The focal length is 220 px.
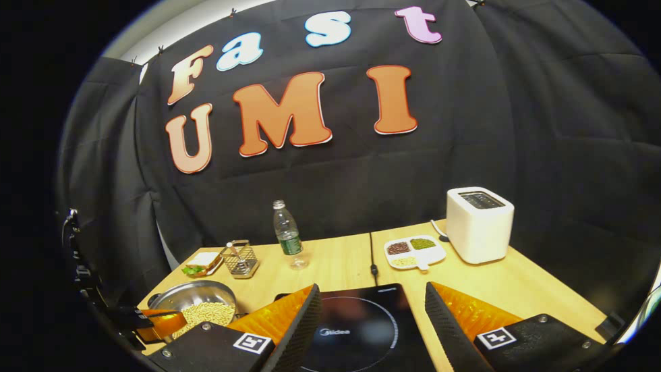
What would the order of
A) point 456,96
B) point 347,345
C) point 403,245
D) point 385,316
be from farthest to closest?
point 456,96 > point 403,245 > point 385,316 > point 347,345

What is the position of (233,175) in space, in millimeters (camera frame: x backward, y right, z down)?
(-852, -412, -50)

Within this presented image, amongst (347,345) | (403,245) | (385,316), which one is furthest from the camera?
(403,245)

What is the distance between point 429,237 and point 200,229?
0.96 meters

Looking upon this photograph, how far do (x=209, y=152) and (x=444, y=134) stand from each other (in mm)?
969

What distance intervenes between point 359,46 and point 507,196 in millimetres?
972

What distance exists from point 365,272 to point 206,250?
78.3 centimetres

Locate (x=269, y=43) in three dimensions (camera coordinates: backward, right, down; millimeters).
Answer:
(-722, -303, -696)

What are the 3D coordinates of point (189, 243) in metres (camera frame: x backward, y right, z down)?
(-0.866, -0.709, 0.301)

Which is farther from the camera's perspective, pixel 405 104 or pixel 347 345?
pixel 405 104

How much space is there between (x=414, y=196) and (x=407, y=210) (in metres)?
0.07

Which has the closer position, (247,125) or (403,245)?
(403,245)

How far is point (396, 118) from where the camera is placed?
75.5 cm

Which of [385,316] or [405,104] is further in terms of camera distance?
[405,104]

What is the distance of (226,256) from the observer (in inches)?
24.62

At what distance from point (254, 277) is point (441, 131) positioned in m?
0.90

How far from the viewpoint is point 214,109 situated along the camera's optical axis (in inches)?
30.47

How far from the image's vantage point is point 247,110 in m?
0.78

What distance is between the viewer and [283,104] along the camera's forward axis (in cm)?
77.3

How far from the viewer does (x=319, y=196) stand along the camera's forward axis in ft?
2.79

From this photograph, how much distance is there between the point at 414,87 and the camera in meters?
0.72

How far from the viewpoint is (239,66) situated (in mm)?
741

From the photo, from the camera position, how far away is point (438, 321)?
95mm
